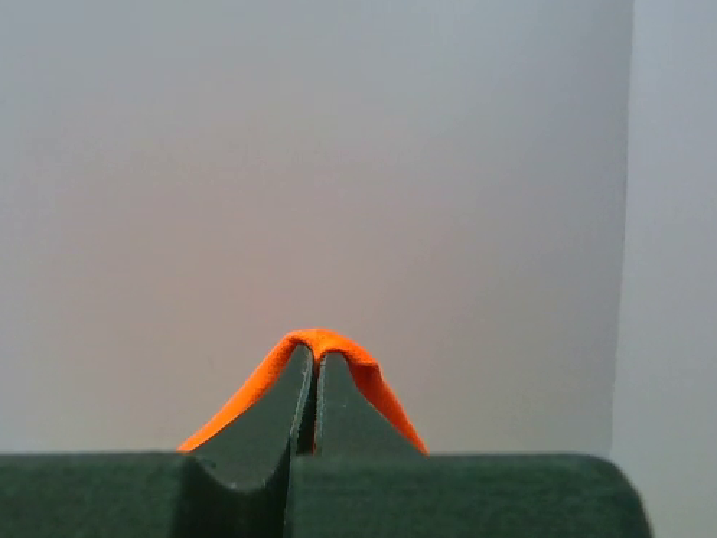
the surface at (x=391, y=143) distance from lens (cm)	63
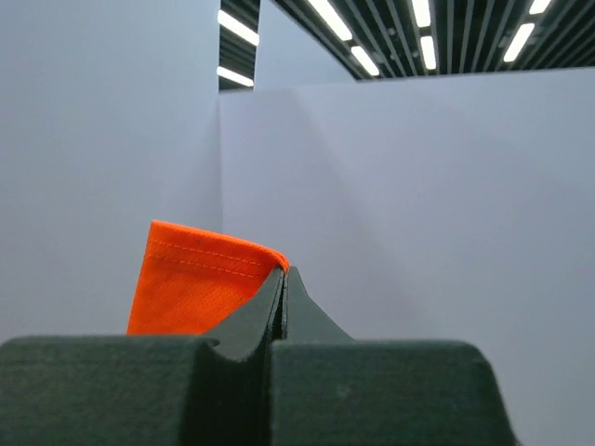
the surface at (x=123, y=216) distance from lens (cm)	71
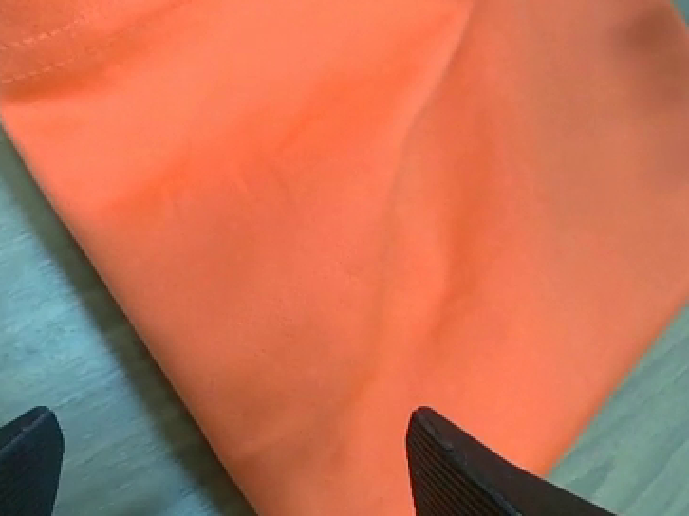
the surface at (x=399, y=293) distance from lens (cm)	20
